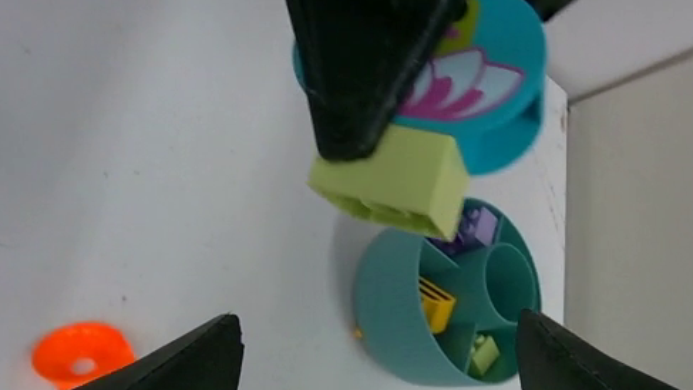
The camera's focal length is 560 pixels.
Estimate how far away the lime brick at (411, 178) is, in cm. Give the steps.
Actual span: about 3.1 cm
Opposite edges: (337, 160), (464, 192)
Apparent span = sqrt((464 - 337)^2 + (192 - 160)^2) = 131 px
Depth = focal length * actual span / apparent span = 560 * 3.1 / 131 = 13.3 cm
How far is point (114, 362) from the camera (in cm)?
32.1
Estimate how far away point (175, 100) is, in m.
0.401
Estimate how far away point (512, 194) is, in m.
0.657
